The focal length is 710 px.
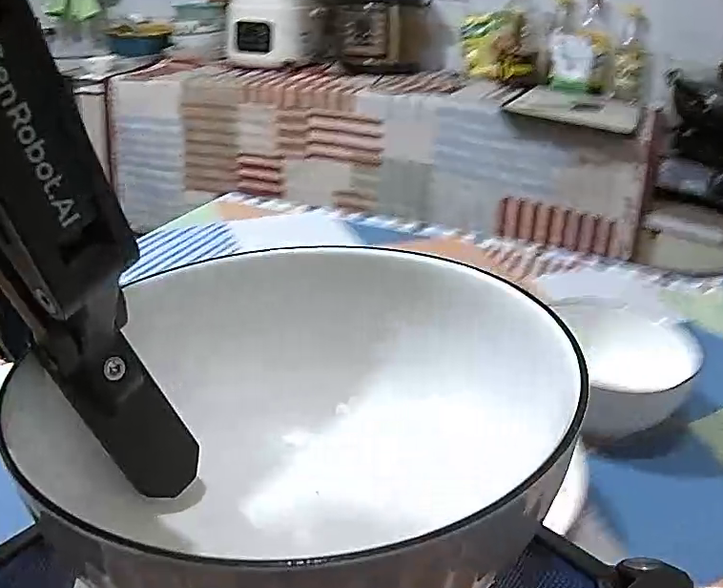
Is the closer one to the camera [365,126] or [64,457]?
[64,457]

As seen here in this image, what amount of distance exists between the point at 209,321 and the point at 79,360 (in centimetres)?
4.2

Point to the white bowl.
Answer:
[294,428]

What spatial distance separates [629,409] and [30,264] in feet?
1.236

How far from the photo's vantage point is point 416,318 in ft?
0.572

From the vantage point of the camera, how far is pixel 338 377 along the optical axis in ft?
0.583

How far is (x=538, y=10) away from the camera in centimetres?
166.9

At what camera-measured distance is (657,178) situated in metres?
1.388

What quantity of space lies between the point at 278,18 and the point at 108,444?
1.766 metres

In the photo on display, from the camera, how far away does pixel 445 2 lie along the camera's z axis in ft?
5.852

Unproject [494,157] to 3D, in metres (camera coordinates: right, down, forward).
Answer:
(0.282, -0.287, 1.463)

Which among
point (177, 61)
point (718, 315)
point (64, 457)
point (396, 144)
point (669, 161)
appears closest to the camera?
point (64, 457)

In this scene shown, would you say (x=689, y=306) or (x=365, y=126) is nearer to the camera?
(x=689, y=306)

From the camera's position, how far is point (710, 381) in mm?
520

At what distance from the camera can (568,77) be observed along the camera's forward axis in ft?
5.384

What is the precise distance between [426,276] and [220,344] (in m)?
0.052

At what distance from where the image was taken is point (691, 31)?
1.553 m

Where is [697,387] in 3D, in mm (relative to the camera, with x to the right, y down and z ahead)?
(265, 67, 510)
